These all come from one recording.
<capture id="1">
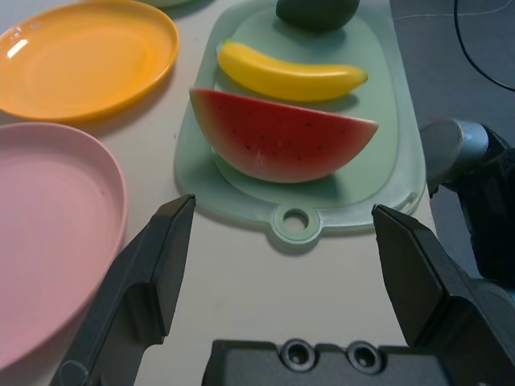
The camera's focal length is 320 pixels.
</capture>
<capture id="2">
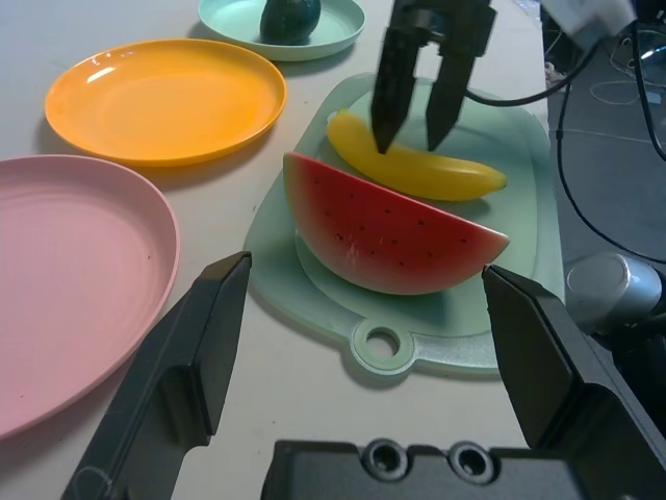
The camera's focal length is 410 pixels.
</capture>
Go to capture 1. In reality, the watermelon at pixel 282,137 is 5 centimetres wide.
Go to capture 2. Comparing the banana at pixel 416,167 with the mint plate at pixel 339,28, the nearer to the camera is the banana.
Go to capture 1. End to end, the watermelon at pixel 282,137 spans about 10 centimetres.
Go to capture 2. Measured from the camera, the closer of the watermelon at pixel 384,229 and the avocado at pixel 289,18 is the watermelon.
